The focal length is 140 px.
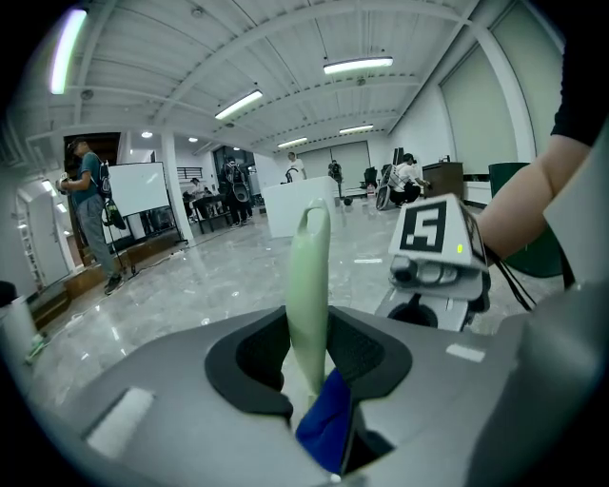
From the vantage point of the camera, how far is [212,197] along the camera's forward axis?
10.034 feet

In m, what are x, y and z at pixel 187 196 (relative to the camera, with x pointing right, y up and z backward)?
(-3.949, 1.398, -3.930)

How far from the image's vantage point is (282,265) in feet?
2.951

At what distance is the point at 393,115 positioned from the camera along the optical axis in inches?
135.49

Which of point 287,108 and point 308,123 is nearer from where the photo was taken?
point 287,108

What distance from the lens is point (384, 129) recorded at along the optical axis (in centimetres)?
486.6

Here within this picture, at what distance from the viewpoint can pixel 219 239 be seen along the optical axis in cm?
209.3

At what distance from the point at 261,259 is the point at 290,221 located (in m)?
0.573

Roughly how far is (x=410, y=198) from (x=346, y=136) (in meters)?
5.044

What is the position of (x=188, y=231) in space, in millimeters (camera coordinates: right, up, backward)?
(-2520, 136, -2603)

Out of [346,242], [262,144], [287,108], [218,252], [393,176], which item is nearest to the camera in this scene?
[346,242]

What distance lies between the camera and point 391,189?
81.68 inches

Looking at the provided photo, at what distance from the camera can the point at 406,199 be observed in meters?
2.053

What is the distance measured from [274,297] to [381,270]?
52.1 cm

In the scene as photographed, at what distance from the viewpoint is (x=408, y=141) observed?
3.495 metres

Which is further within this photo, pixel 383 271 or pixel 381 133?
pixel 381 133

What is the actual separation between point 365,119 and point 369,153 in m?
1.850

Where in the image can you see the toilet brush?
(309, 277)
